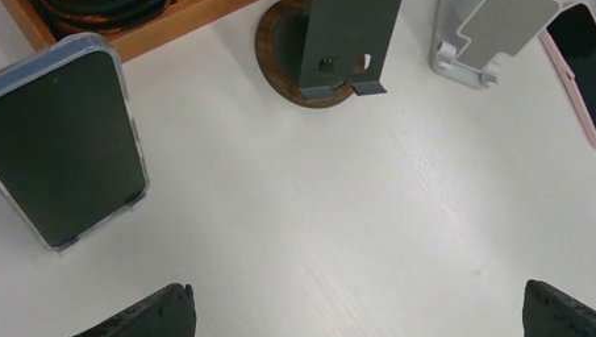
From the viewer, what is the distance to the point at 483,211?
1.658 feet

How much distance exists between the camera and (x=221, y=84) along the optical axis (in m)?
0.45

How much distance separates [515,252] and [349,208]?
0.566 ft

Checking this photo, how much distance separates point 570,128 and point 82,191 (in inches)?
18.11

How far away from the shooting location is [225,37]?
458mm

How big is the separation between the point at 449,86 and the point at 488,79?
3.7cm

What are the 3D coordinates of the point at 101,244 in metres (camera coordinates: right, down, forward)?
(-0.131, 0.052, 0.398)

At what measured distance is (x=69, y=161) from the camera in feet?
1.02

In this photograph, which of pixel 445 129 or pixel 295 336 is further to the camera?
pixel 445 129

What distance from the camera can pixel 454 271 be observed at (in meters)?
0.48

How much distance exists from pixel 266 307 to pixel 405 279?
12.2 centimetres

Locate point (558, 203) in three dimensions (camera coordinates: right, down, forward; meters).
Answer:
(0.258, 0.034, 0.537)

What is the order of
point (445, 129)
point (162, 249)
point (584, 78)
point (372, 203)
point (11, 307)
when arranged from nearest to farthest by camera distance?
point (11, 307)
point (162, 249)
point (372, 203)
point (445, 129)
point (584, 78)

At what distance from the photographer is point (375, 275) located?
458mm

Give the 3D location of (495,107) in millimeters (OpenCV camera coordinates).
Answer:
(188, -58, 532)

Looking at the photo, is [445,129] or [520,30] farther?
[445,129]

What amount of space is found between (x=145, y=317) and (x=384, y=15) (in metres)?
0.33

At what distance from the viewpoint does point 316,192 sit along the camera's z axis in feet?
1.50

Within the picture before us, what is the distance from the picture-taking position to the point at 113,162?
0.34 m

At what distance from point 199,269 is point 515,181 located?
11.95 inches

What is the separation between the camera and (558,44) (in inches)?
22.14

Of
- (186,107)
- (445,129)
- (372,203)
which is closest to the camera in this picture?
(186,107)

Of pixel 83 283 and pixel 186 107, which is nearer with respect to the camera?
pixel 83 283
